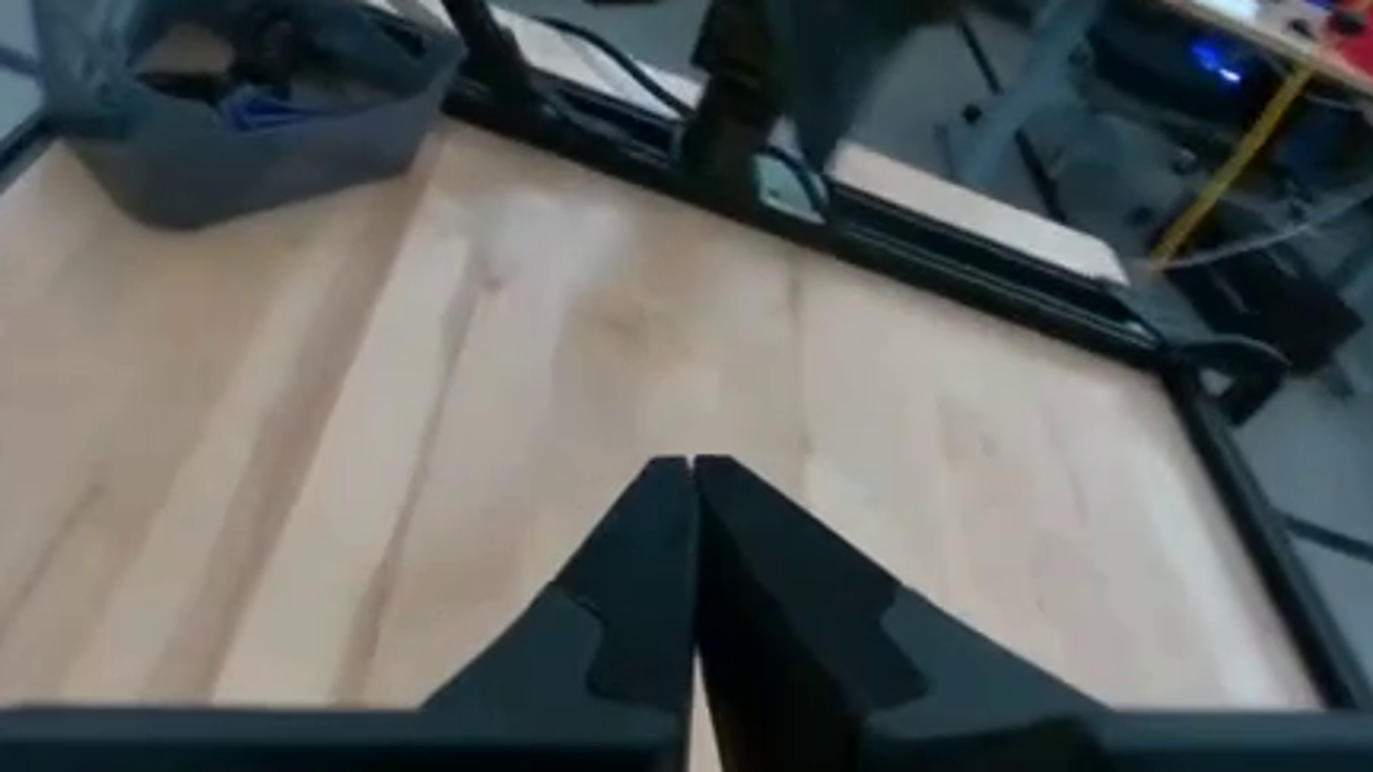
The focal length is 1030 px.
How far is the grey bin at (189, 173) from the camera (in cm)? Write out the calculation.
True size ≈ 20.0 cm
Edges: (45, 89), (449, 80)
Size in pixels = √((449 − 45)² + (89 − 80)²) = 404 px
Depth = focal length × true size / size in pixels = 1030 × 20.0 / 404 = 51.0 cm
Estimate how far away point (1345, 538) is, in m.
2.190
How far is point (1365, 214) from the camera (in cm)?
290.1
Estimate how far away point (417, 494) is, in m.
0.435
